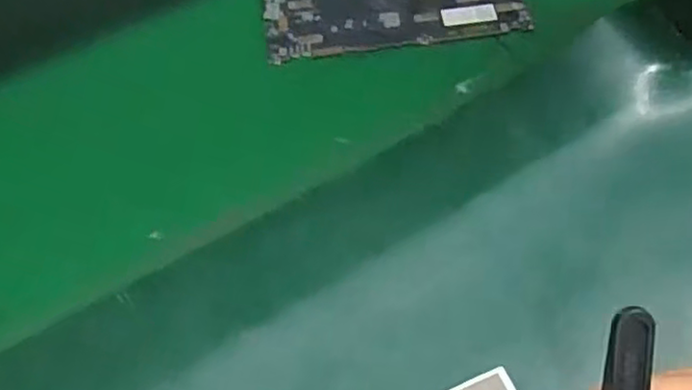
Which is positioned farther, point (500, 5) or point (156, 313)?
point (500, 5)

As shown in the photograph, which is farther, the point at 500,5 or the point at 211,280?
the point at 500,5

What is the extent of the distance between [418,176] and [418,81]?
5.0cm

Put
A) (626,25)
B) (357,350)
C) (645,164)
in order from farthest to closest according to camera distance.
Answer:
(626,25), (645,164), (357,350)

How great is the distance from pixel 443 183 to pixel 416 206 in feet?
0.047

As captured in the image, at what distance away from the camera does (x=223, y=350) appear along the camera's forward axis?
0.248 m

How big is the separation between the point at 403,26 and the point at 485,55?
4.2 cm

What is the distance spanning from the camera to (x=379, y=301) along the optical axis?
25.0 centimetres

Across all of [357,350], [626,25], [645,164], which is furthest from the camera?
[626,25]

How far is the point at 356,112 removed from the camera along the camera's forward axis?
11.58 inches

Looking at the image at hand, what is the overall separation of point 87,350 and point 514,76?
0.200 meters

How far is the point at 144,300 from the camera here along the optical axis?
0.828ft

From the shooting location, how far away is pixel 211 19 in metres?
0.332

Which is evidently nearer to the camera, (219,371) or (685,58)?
(219,371)

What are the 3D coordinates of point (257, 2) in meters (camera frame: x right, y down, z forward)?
(-0.043, -0.093, 0.331)

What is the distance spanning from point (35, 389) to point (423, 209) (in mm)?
150

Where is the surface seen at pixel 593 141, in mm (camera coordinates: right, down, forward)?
(101, -22, 275)

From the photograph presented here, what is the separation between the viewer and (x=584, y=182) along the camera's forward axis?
10.61 inches

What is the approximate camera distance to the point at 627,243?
0.860ft

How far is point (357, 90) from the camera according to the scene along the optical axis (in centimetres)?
30.2

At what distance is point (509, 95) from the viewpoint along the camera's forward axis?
28.8 cm

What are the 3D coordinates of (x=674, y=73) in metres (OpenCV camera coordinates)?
(0.140, -0.052, 0.286)

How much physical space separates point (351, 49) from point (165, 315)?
144mm
